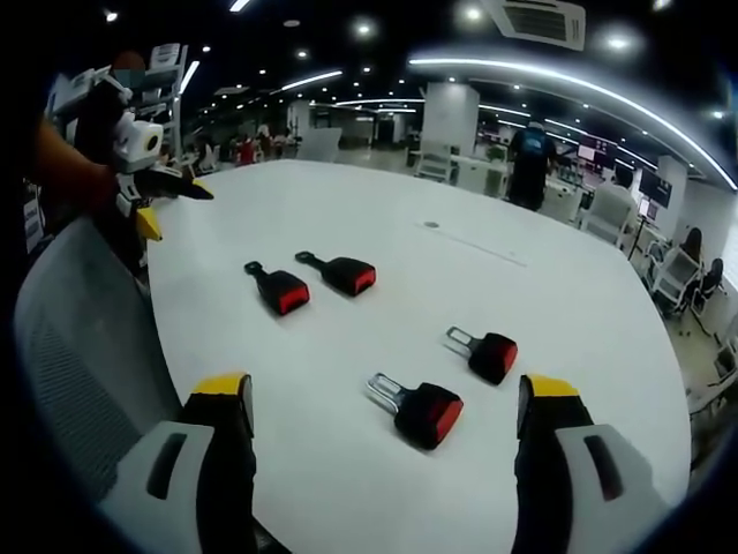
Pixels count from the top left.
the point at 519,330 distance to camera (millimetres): 290
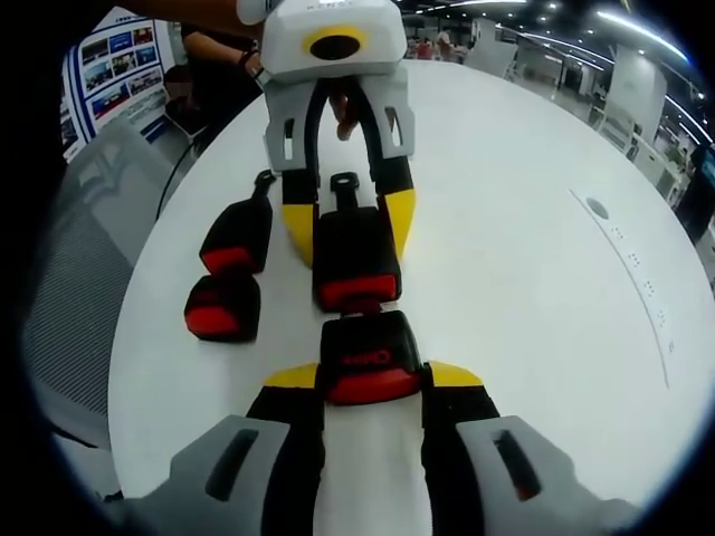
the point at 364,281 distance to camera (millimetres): 132
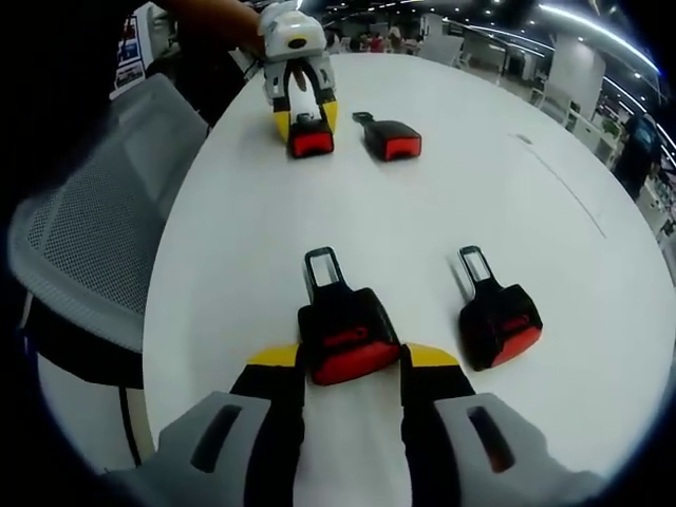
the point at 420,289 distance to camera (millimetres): 153
